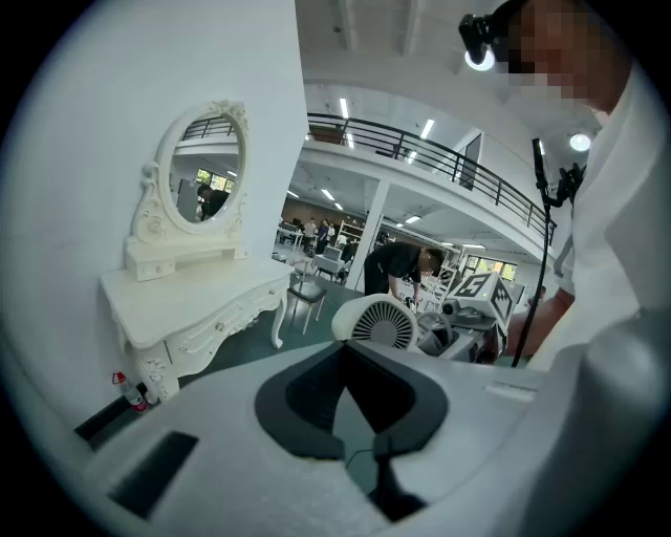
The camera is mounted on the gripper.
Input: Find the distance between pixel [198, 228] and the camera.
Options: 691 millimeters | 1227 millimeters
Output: 691 millimeters
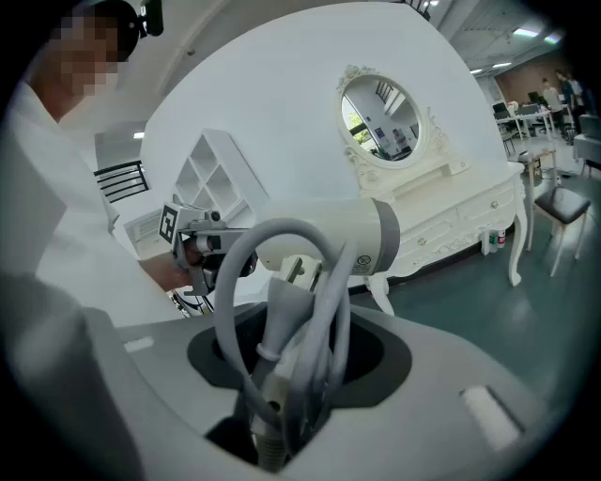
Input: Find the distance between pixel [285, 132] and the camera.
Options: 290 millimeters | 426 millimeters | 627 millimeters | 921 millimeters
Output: 921 millimeters
